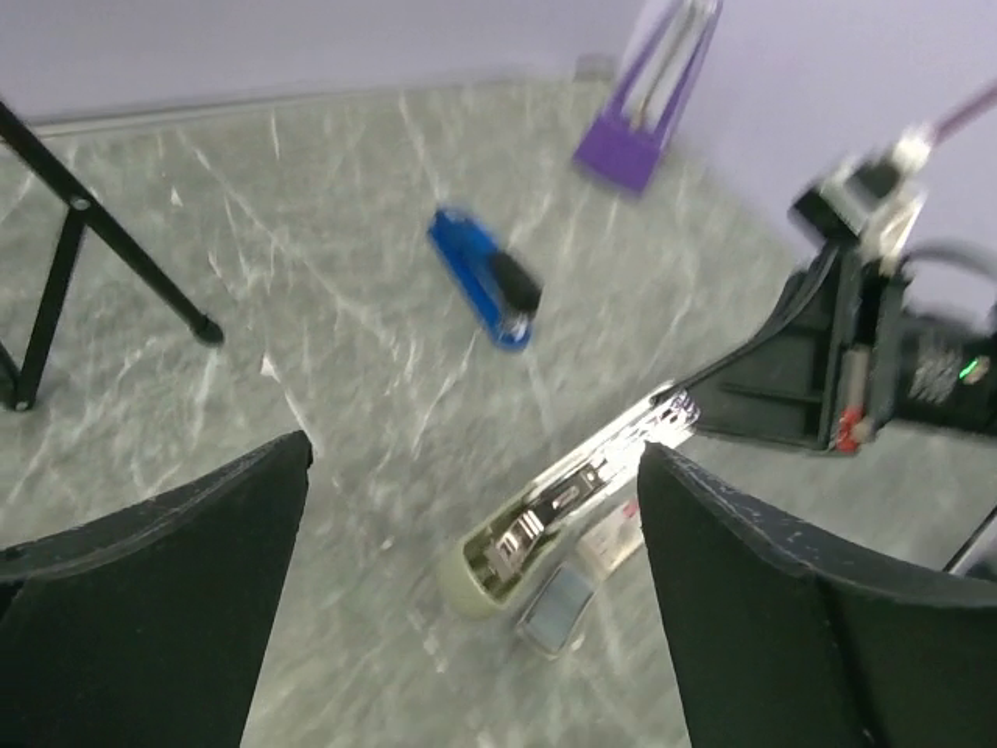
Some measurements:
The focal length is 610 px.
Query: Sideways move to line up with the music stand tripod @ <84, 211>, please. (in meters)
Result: 0.209 m to the left.
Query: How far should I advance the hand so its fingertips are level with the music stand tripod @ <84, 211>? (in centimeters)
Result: Approximately 18.0 cm.
